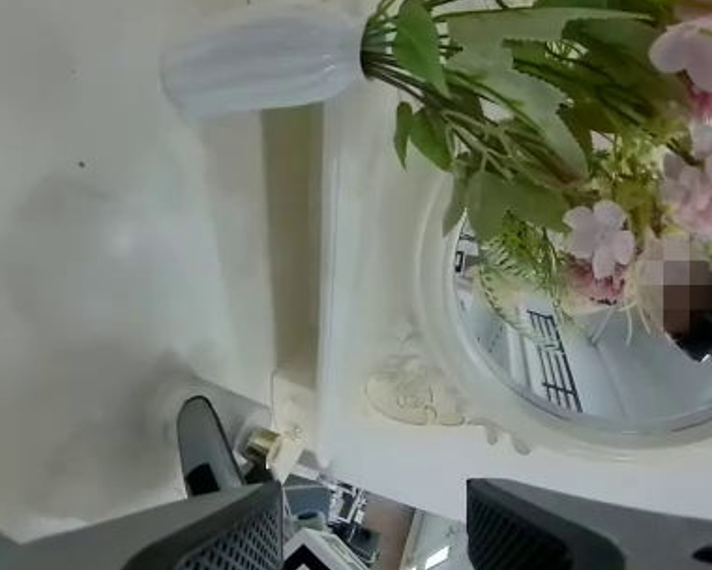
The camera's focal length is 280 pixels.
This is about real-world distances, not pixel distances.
1. Determine the distance from the point at x=222, y=340 to the point at x=141, y=454. A rough figure will do.
Best guess: 128 millimeters.
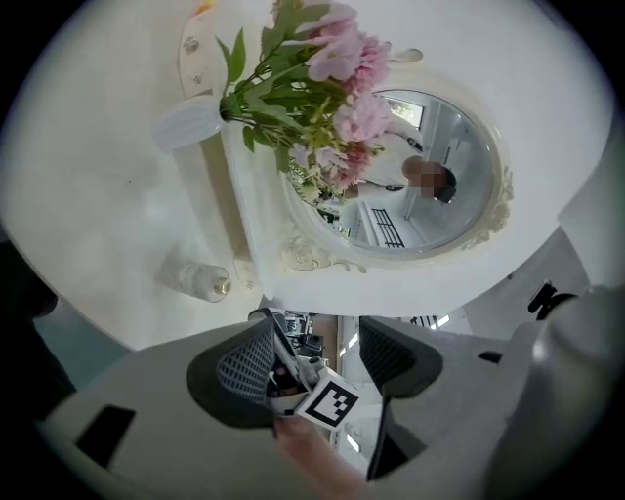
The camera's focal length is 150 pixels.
2. Determine the distance from the point at x=274, y=234 to the point at x=331, y=125. A rough figure will do.
Best guess: 374 millimeters.
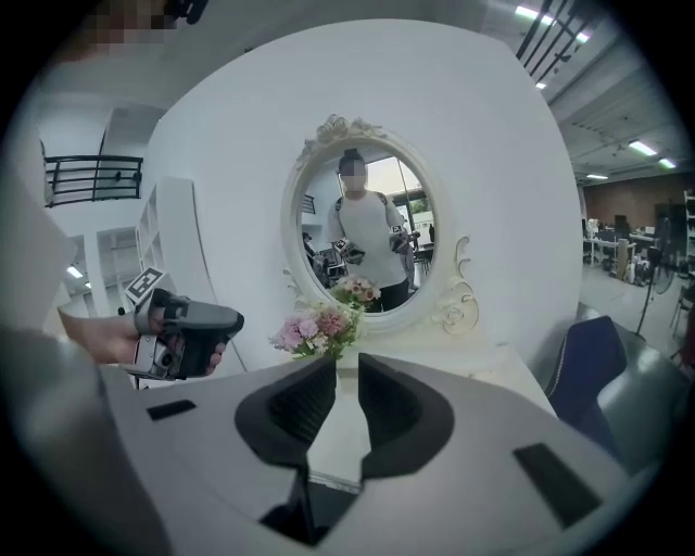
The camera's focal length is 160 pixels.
3. Determine the distance from the point at x=299, y=179 to the point at x=202, y=223. A rough figure will do.
Best guess: 795 millimeters.
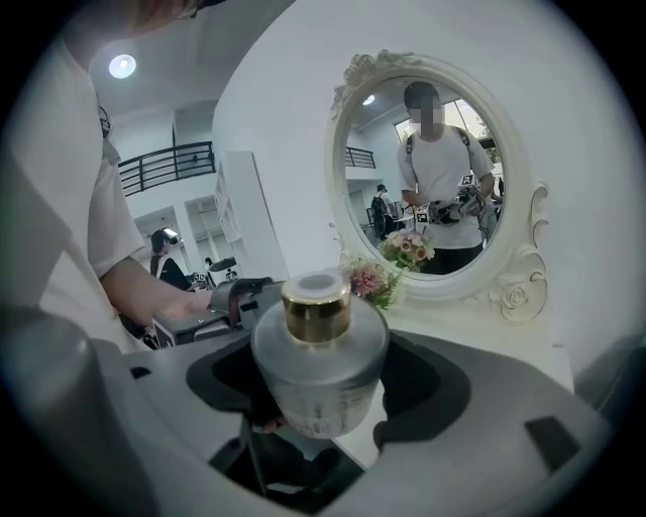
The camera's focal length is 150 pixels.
4. Determine the distance from the point at x=271, y=312 to the point at x=243, y=224. A rough figure will do.
Best guess: 1084 millimeters.
